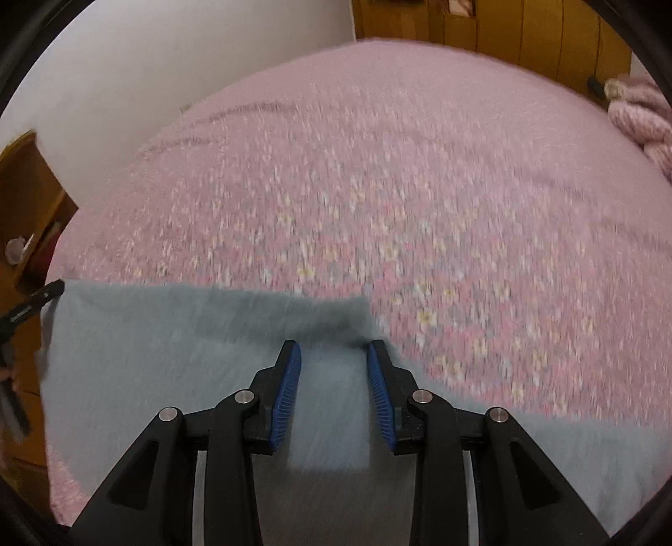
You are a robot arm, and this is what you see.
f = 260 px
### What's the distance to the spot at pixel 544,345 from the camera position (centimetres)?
Roughly 11.3 cm from the viewpoint.

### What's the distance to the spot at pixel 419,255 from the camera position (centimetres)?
Roughly 15.2 cm from the viewpoint.

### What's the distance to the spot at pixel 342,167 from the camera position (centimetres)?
Roughly 20.5 cm from the viewpoint.

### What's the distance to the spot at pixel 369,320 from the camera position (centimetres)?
Roughly 13.0 cm from the viewpoint.

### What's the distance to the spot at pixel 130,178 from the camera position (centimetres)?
Roughly 26.3 cm from the viewpoint.

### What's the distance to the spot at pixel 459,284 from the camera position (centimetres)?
Roughly 13.9 cm from the viewpoint.

